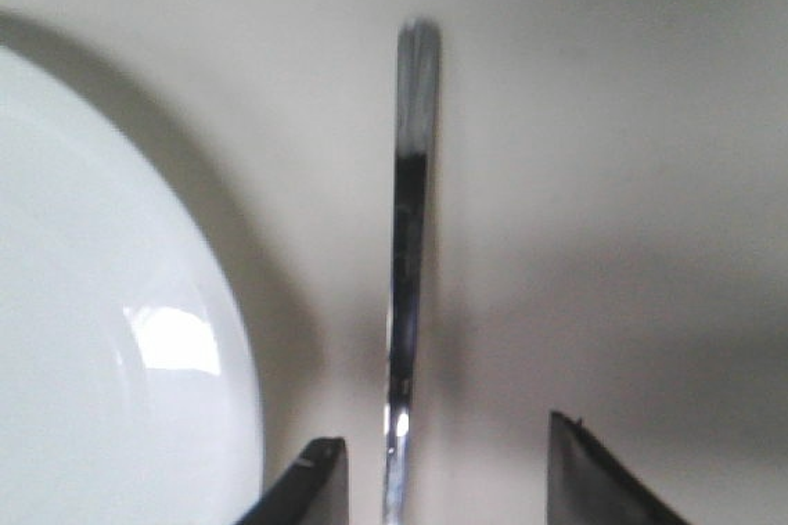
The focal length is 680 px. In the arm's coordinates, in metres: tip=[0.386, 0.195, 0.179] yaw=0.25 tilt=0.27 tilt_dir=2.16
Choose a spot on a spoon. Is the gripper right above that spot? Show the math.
Spoon: pixel (413, 78)
Going straight down, the gripper lands at: (474, 399)
Error right in the image ≈ -0.013 m
Error up in the image ≈ 0.079 m
Image right, in the arm's axes = (cos(yaw), sin(yaw)) = (cos(0.25), sin(0.25)) = (0.969, 0.247)
Image up, in the arm's axes = (-sin(yaw), cos(yaw)) = (-0.247, 0.969)
Move = error right × image right + error up × image up = -0.013 × (0.969, 0.247) + 0.079 × (-0.247, 0.969) = (-0.032, 0.073) m
Goal = tip + move = (0.386, 0.195) + (-0.032, 0.073) = (0.354, 0.268) m
Distance to move = √((-0.032)² + 0.073²) = 0.080 m
Lined up (within 0.02 m)? 0.080 ≥ 0.02, so no
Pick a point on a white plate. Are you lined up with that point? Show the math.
White plate: pixel (130, 424)
Going straight down, the gripper lands at: (474, 399)
Error right in the image ≈ -0.088 m
Error up in the image ≈ -0.004 m
Image right, in the arm's axes = (cos(yaw), sin(yaw)) = (cos(0.25), sin(0.25)) = (0.969, 0.247)
Image up, in the arm's axes = (-sin(yaw), cos(yaw)) = (-0.247, 0.969)
Move = error right × image right + error up × image up = -0.088 × (0.969, 0.247) + (-0.004) × (-0.247, 0.969) = (-0.084, -0.026) m
Goal = tip + move = (0.386, 0.195) + (-0.084, -0.026) = (0.302, 0.169) m
Distance to move = √((-0.084)² + (-0.026)²) = 0.088 m
Lined up (within 0.02 m)? 0.088 ≥ 0.02, so no
